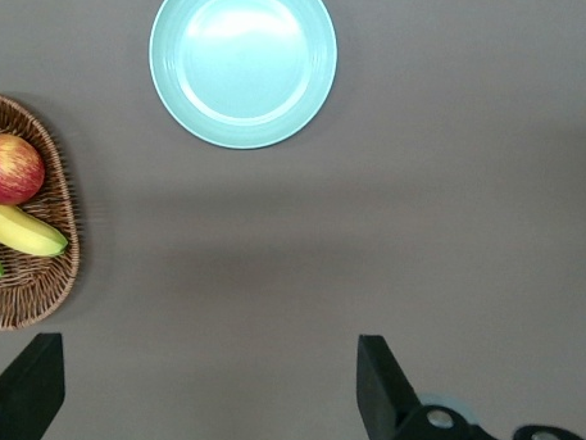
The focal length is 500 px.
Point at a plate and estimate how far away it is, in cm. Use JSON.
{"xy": [244, 41], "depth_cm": 53.8}
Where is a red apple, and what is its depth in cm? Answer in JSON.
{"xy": [4, 171], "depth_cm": 49.9}
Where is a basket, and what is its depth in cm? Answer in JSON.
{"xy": [32, 286], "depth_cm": 57.9}
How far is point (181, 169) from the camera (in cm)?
56.5
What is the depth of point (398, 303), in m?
0.58
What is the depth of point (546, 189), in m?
0.56
